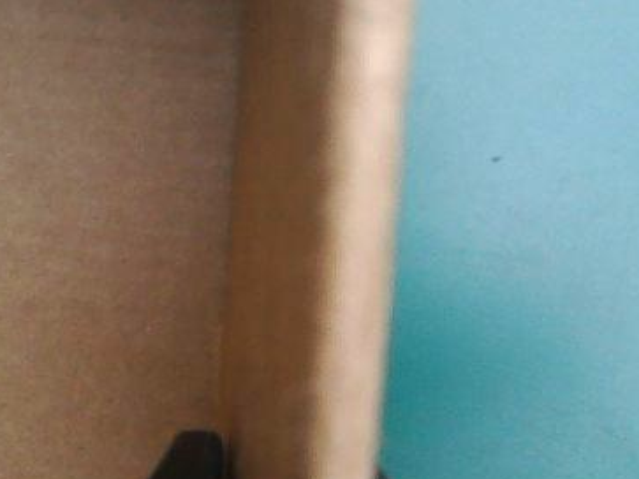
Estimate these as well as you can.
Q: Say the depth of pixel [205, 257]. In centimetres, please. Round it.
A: 13 cm
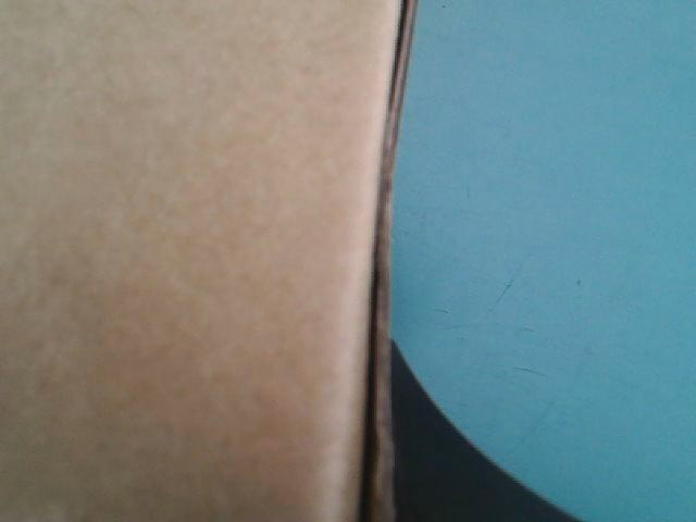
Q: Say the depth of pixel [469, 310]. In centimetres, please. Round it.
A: 29 cm
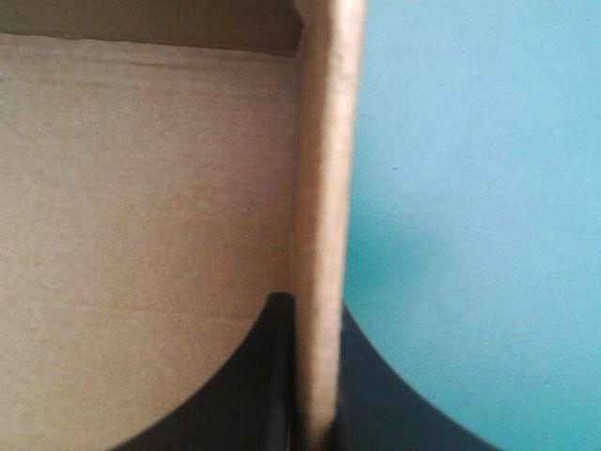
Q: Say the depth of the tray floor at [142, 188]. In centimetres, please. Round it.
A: 16 cm
